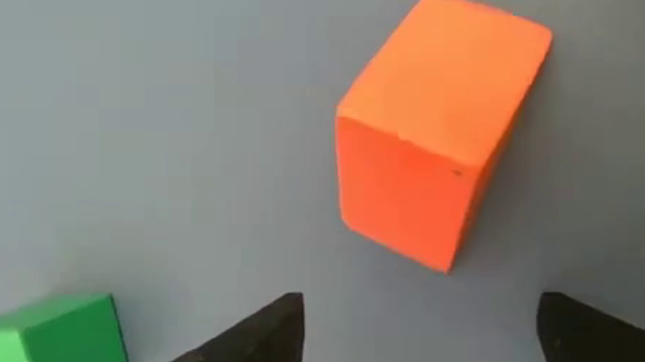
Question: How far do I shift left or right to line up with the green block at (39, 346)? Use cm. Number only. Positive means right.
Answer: -11.1

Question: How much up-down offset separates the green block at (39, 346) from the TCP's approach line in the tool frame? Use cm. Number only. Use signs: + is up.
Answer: -2.4

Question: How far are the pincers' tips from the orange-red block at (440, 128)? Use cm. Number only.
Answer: 4.5

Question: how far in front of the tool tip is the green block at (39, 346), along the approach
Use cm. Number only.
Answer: 1.9

